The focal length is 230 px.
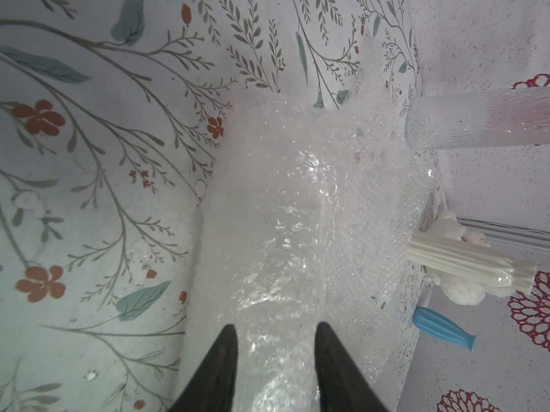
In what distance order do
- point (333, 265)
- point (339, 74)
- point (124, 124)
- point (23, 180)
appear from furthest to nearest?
point (333, 265), point (339, 74), point (124, 124), point (23, 180)

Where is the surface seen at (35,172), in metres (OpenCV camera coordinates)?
(-0.110, -0.014, 0.108)

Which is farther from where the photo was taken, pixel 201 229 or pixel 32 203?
pixel 201 229

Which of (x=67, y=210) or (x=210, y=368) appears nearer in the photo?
(x=210, y=368)

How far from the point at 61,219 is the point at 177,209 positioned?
55mm

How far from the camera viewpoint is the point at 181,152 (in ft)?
0.485

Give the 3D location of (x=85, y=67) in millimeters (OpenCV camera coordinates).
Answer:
(-92, -63, 113)

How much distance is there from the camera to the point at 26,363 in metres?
0.117

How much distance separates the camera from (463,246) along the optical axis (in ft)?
1.310

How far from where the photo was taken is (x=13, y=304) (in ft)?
0.362

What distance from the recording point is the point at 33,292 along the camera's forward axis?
0.114 meters

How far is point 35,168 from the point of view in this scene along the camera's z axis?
10.8 centimetres

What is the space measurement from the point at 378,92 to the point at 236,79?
21.1 centimetres

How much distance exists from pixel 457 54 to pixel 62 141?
1.759 ft

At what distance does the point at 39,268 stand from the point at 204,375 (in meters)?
0.106

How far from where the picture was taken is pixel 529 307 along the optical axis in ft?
2.078

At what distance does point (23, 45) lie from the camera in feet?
0.327

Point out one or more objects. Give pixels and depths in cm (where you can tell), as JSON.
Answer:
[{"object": "back wall", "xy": [501, 185], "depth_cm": 58.5}, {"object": "bubble wrap", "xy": [287, 214]}]
